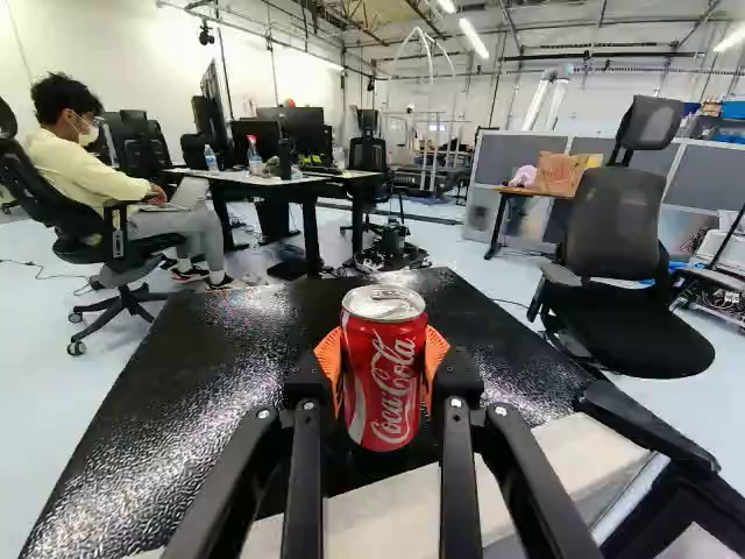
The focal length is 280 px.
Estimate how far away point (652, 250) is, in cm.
115.1
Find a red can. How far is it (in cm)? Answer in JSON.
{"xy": [384, 317], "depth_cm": 16.5}
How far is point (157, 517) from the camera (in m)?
0.17
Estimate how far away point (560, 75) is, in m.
3.00
